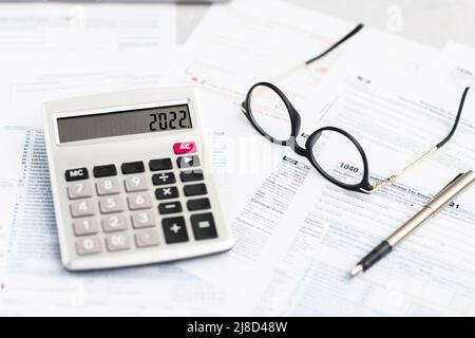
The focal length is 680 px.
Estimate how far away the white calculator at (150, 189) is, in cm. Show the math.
Opposite edges: (126, 89), (150, 264)
Actual span ≈ 16.3 cm
Span in the image = √((150 - 126)² + (264 - 89)²) = 177 px
Distance = focal length × actual span / span in the image = 680 × 16.3 / 177 = 62.6 cm
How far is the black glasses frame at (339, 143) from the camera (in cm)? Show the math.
Opposite edges: (254, 83), (407, 171)
Actual span ≈ 18.1 cm
Span in the image = √((407 - 254)² + (171 - 83)²) = 177 px
Distance = focal length × actual span / span in the image = 680 × 18.1 / 177 = 69.5 cm
